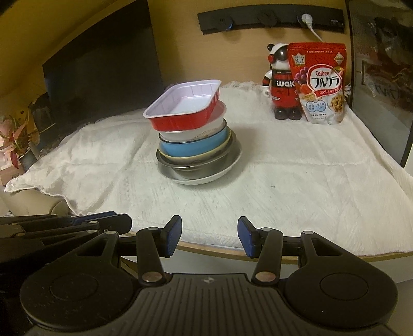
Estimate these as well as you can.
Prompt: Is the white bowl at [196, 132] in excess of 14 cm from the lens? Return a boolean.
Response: True

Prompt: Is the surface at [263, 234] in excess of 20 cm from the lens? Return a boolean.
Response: False

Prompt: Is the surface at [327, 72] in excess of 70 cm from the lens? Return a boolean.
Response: False

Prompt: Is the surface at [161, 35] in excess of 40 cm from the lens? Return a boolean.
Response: True

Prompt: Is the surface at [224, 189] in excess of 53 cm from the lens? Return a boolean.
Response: False

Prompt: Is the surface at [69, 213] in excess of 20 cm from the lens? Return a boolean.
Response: True

